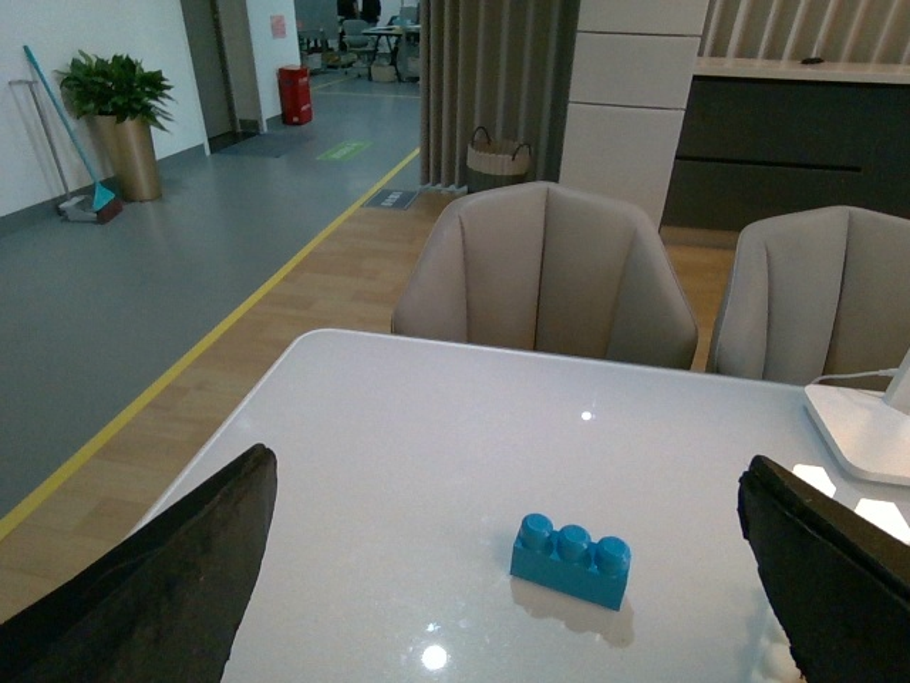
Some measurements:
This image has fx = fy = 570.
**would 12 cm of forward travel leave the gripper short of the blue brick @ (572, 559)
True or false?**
True.

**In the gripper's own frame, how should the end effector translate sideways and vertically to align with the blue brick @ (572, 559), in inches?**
Right: 3.3 in; down: 11.8 in.

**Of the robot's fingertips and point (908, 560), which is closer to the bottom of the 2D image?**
Point (908, 560).

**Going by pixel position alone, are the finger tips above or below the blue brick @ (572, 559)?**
Above.

